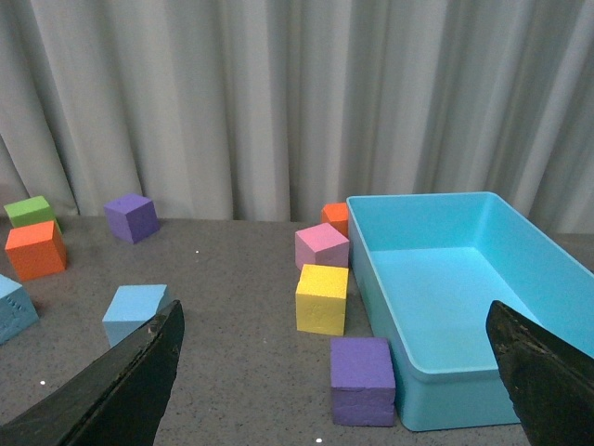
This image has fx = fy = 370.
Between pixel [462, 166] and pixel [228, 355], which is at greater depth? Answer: Pixel [462, 166]
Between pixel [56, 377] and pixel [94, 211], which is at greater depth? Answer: Pixel [94, 211]
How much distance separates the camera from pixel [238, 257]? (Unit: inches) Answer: 23.7 inches
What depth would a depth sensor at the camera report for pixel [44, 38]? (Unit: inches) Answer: 21.3 inches
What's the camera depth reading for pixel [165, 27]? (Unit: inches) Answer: 21.2 inches
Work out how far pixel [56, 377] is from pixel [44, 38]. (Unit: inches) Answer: 18.8 inches
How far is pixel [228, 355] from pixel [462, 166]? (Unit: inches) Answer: 20.7 inches
